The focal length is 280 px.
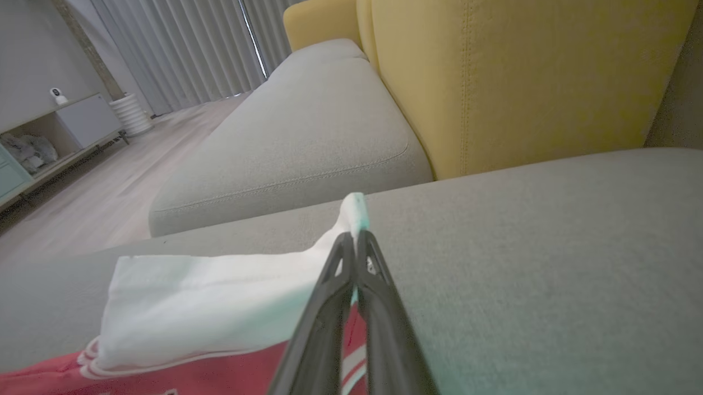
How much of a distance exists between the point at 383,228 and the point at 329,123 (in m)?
0.40

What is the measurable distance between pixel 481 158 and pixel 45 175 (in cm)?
278.7

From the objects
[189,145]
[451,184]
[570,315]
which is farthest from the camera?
[189,145]

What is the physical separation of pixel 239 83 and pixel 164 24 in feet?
3.05

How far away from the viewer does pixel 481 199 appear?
26.7 cm

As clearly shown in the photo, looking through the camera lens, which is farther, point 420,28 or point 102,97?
point 102,97

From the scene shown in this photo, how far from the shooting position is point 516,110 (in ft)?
1.20

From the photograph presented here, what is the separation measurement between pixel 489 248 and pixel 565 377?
95 mm

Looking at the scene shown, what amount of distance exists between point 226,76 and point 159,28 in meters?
0.81

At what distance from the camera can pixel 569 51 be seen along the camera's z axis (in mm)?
327

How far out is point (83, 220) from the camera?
4.680ft

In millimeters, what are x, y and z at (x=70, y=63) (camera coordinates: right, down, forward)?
(-2597, -1244, 2517)

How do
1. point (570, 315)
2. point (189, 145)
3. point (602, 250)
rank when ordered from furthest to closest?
point (189, 145) → point (602, 250) → point (570, 315)

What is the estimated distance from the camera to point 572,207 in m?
0.23

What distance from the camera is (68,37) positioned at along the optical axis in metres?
2.53

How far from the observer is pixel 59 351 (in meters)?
0.21

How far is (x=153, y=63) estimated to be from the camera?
3.27 m

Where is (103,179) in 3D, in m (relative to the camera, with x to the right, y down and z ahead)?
(-1.771, -0.134, 1.944)

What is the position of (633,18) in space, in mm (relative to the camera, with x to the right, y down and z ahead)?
(321, -205, 308)

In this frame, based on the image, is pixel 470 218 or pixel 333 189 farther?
pixel 333 189

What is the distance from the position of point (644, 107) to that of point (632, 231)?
29.9 centimetres

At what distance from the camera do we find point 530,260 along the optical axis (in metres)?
0.19

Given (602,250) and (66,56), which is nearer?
(602,250)
